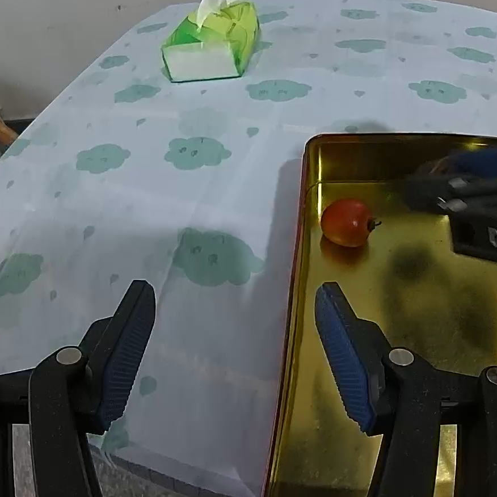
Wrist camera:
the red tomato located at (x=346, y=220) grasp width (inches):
1.3
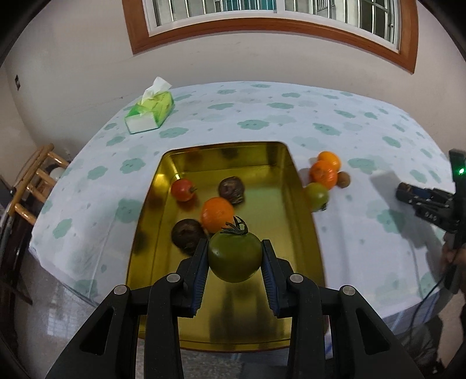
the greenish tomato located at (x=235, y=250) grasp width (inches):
1.4
